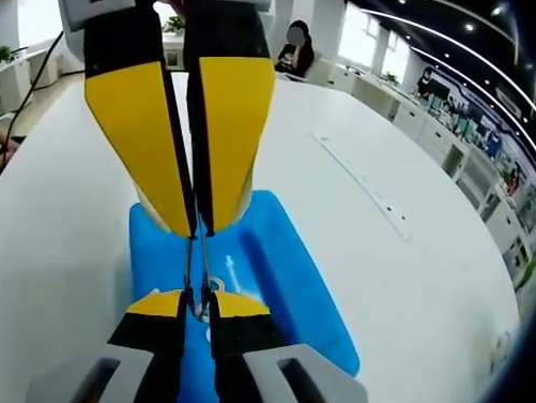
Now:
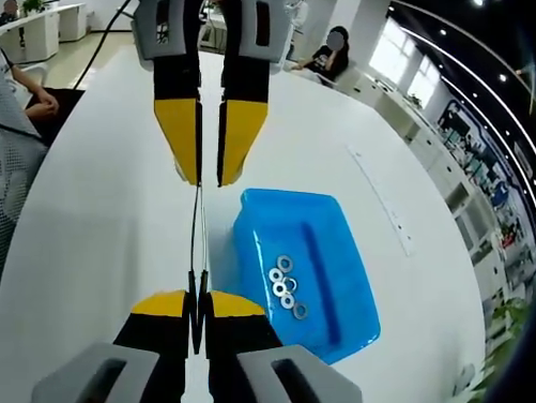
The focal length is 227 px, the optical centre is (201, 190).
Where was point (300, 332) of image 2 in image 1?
hidden
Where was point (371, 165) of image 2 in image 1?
[344, 148]
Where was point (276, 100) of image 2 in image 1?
hidden
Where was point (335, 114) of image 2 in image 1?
[296, 104]
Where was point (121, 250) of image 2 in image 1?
[34, 286]
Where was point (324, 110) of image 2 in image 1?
[283, 103]
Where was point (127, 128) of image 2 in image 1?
[57, 163]
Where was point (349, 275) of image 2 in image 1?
[307, 294]
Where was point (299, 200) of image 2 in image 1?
hidden
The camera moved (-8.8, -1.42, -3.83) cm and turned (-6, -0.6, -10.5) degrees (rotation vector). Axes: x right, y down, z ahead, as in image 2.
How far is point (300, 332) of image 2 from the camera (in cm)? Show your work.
In image 1: hidden, so can't triangulate
Estimated depth ≈ 17.2 cm
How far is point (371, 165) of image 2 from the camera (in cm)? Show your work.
In image 1: (344, 148)
Lens distortion: too large to triangulate
Estimated depth ≈ 42.3 cm
